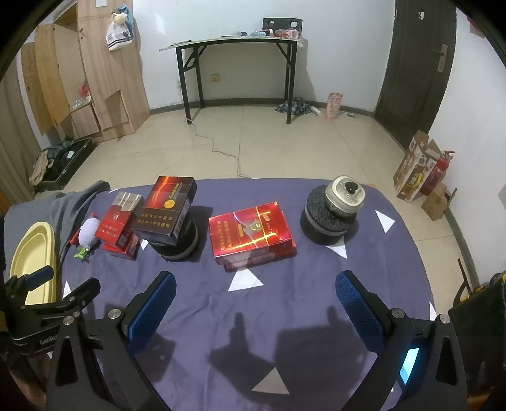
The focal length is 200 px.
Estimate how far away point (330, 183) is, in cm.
22.4
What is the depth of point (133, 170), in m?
1.174
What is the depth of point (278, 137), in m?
1.411
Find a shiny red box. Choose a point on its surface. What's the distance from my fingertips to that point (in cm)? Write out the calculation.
Where the fingertips would meet: at (256, 267), depth ≈ 12.9 cm
Shiny red box: at (252, 236), depth ≈ 22.8 cm
Ahead = object depth - fingertip depth = 22.8 - 12.9 = 9.9 cm
Right of the fingertips ≈ -0.5 cm
Down from the fingertips ≈ -1.0 cm
Total distance = √(ahead² + right² + down²) = √(9.9² + (-0.5)² + (-1.0)²) = 10.0 cm
